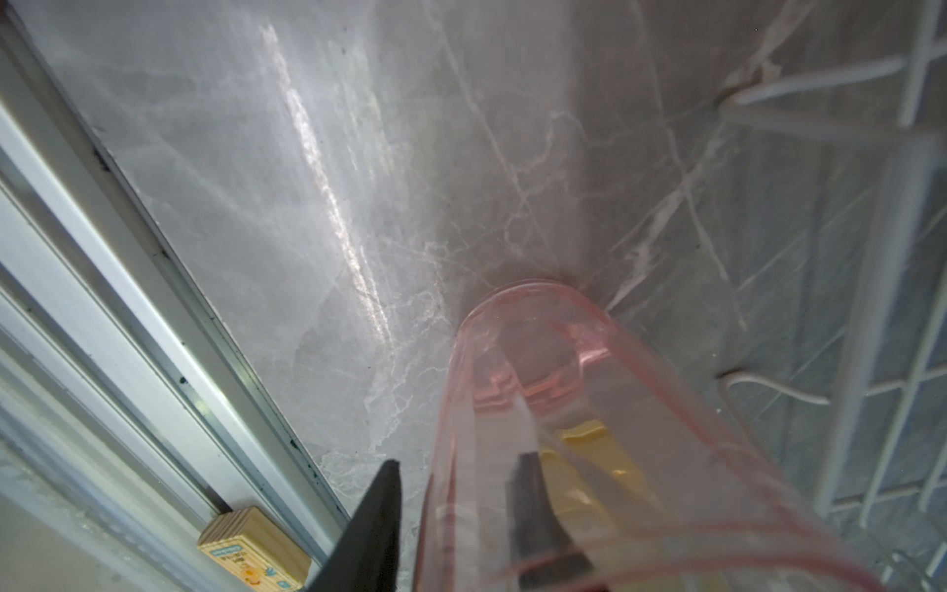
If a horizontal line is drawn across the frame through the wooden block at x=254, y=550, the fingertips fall above it.
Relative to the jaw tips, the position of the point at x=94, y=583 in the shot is lower.
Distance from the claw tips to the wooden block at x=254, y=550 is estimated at 163 millimeters.
